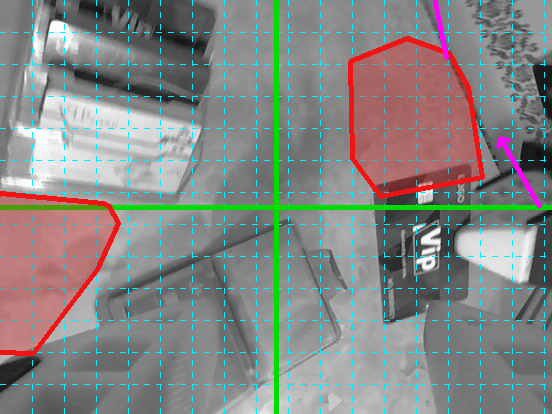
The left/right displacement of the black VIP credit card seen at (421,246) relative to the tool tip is 5.2 cm to the right.
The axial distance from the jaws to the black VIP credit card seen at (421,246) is 10.2 cm.
